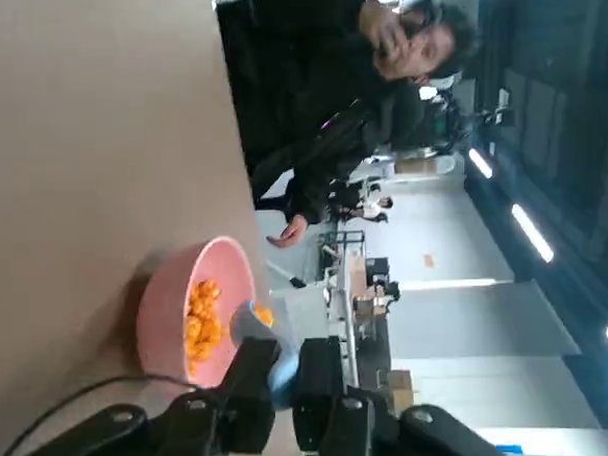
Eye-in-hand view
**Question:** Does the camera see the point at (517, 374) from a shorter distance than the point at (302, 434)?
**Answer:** no

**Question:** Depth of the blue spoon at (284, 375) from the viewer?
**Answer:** The blue spoon at (284, 375) lies at roughly 0.122 metres from the camera.

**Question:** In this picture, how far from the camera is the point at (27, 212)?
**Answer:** From the lens, the point at (27, 212) is about 0.211 metres away.

